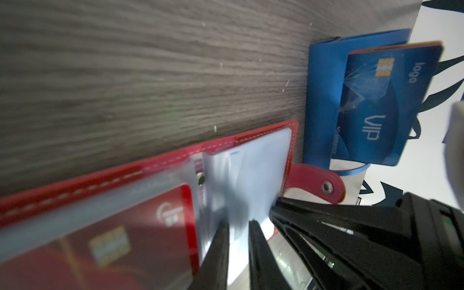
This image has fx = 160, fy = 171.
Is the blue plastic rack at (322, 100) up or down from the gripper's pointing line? For pointing at the blue plastic rack at (322, 100), the required vertical shift in the gripper frame is up.
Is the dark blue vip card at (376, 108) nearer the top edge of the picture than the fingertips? Yes.
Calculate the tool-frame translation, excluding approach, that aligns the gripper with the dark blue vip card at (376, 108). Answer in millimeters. The in-plane displacement from the gripper axis to the dark blue vip card at (376, 108) amounts to 110 mm right and 52 mm up.
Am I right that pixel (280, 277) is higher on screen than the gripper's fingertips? No.
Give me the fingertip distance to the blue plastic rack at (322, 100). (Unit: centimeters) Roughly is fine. About 11 cm from the blue plastic rack at (322, 100).
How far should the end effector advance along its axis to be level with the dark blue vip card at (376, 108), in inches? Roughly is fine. About 2 in, forward only.
